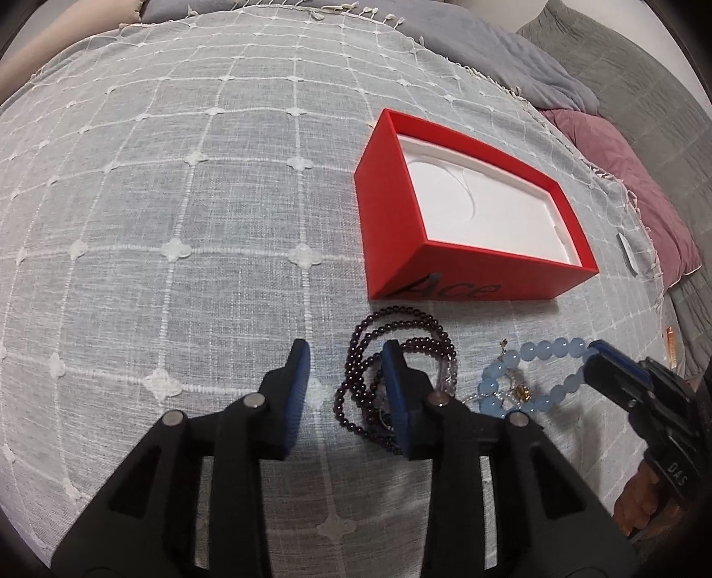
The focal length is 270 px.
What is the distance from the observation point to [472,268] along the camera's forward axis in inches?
4.63

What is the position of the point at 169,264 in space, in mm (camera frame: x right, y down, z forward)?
(-90, -8, 121)

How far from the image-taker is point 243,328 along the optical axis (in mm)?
120

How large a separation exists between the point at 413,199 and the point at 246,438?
3.98 inches

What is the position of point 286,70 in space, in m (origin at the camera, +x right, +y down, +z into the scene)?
(-0.063, -0.229, 0.230)

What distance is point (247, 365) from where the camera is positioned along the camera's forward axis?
0.114 meters

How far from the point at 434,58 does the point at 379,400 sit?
0.558m

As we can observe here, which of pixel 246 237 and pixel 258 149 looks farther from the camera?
pixel 258 149

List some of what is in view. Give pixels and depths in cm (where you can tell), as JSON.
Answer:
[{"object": "pink pillow", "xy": [632, 178]}, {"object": "dark purple bead bracelet", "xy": [378, 347]}, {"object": "open red box", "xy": [450, 262], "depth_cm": 11.0}, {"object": "bedspread", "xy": [178, 222], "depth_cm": 13.1}]

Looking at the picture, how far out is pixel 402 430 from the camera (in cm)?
7.1

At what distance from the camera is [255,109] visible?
188 mm

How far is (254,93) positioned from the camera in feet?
0.651

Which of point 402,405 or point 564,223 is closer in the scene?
point 402,405

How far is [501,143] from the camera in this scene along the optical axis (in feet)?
0.965

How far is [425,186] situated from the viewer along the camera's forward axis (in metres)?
0.139

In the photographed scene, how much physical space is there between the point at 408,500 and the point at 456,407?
79 millimetres

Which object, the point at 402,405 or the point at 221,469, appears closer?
the point at 221,469

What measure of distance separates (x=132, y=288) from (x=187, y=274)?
3.3 centimetres
